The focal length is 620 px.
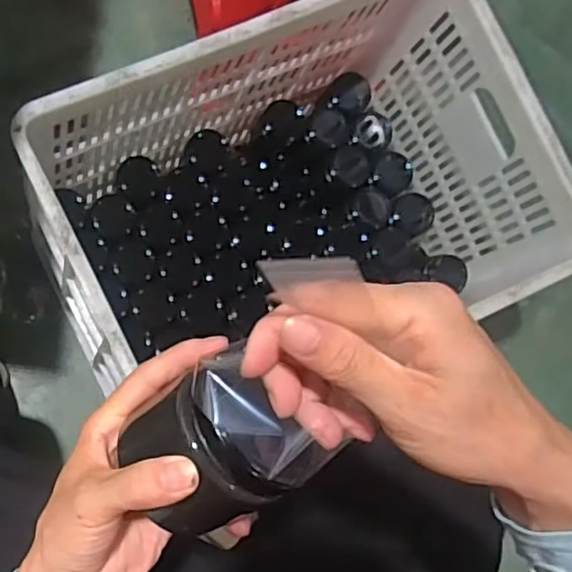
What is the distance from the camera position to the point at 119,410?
28.6 centimetres

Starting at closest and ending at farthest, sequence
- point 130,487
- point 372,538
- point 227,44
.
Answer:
point 130,487 < point 372,538 < point 227,44

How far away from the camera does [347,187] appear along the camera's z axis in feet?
3.46

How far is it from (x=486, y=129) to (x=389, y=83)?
178 mm

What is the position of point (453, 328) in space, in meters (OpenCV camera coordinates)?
(0.055, 0.017, 0.238)

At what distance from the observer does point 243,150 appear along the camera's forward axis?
3.416ft

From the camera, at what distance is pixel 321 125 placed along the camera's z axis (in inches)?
40.24

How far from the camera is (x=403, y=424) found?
0.24 m

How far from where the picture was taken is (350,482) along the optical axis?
0.52 meters

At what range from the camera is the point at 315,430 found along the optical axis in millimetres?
266

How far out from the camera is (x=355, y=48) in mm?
976

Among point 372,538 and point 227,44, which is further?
point 227,44

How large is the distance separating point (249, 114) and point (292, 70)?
0.09 metres

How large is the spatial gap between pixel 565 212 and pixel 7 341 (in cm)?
76.9

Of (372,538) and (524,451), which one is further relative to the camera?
(372,538)

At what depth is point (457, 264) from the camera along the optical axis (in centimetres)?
104.0

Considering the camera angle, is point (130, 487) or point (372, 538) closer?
point (130, 487)

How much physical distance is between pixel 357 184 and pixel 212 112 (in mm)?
259

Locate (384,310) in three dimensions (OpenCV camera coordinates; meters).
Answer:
(0.032, 0.011, 0.241)

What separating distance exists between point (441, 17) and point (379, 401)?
785 mm

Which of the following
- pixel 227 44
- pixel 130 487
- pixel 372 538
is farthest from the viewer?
pixel 227 44

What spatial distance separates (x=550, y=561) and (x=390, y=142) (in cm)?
84.7

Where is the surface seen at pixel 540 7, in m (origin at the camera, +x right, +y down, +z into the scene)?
(0.409, -0.464, 1.302)
